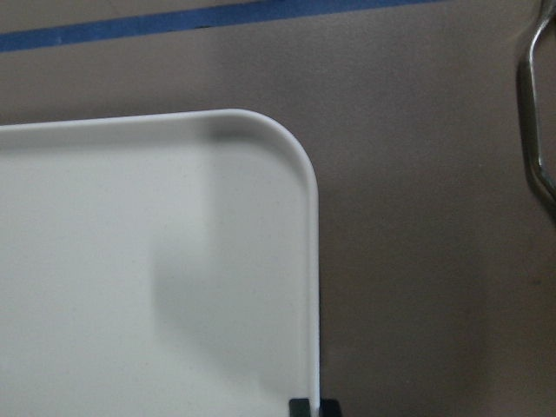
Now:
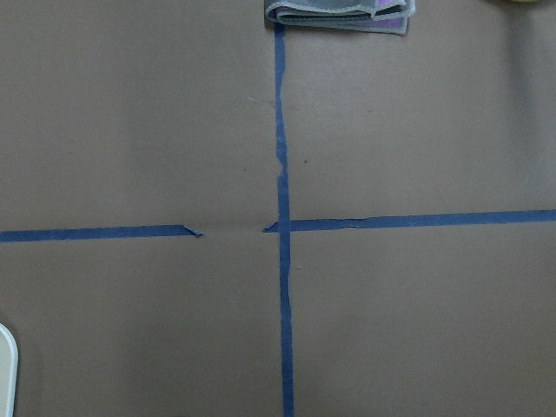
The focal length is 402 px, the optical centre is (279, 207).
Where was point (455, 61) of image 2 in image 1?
out of view
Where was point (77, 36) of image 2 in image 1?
out of view
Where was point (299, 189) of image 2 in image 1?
out of view
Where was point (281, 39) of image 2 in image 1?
out of view
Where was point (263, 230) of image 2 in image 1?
out of view
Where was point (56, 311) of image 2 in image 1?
out of view
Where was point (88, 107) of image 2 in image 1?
out of view
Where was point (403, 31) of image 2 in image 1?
out of view
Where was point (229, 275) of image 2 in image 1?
out of view
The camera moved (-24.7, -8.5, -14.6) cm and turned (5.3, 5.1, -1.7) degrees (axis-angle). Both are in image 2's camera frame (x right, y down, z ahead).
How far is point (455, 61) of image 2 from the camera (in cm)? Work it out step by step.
In image 1: out of view, so can't triangulate
Depth ≈ 36.8 cm
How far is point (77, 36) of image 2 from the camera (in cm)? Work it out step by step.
In image 1: out of view, so can't triangulate
Depth ≈ 38.1 cm
